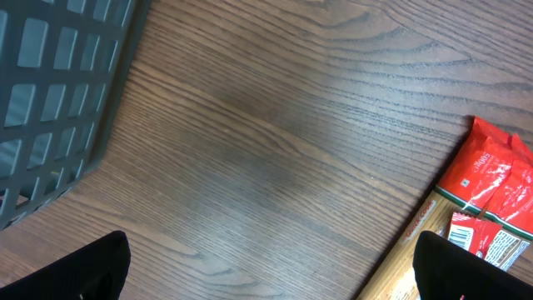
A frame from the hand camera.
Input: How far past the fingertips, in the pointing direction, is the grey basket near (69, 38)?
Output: 10.9 cm forward.
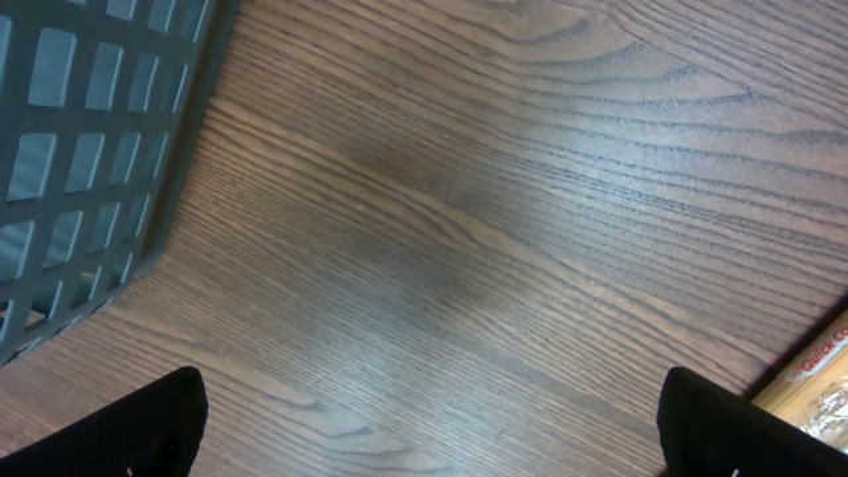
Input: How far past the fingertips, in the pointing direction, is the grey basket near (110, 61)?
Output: 10.7 cm forward.
